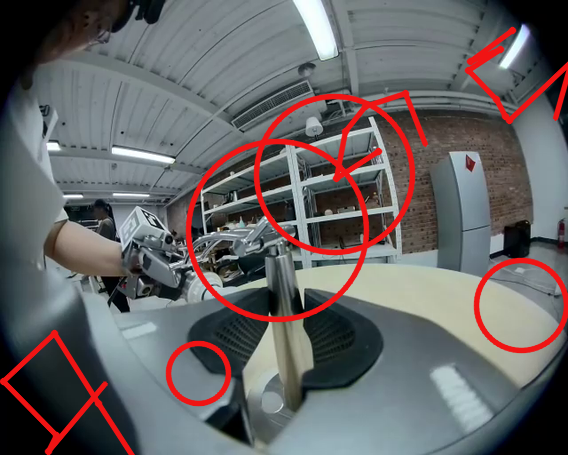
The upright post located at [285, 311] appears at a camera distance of 0.3 feet.
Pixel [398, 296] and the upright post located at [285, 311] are 1.4 feet apart.
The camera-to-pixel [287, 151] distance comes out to 4.9 feet.
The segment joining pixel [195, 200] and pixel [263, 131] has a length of 9.8 feet.
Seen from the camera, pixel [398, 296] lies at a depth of 1.0 feet.
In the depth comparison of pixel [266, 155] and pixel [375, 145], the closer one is pixel [375, 145].
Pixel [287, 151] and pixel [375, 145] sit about 3.8 feet from each other.
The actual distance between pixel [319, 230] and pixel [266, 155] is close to 5.6 feet.
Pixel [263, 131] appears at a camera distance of 6.1 feet.
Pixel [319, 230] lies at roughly 6.5 feet from the camera.
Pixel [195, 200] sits 11.6 feet from the camera.
